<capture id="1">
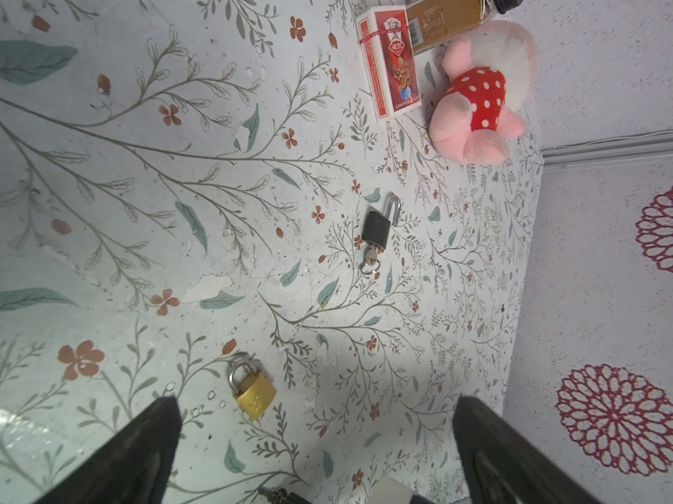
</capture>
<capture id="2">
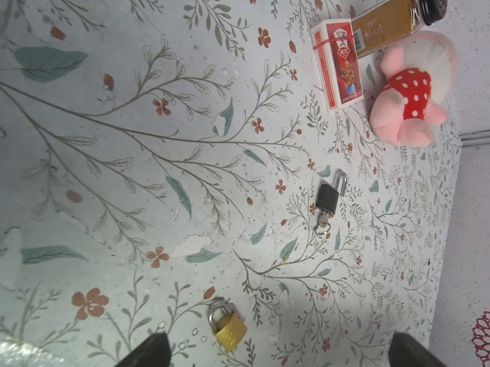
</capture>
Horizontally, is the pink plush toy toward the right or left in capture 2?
right
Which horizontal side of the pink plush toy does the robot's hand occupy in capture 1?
left
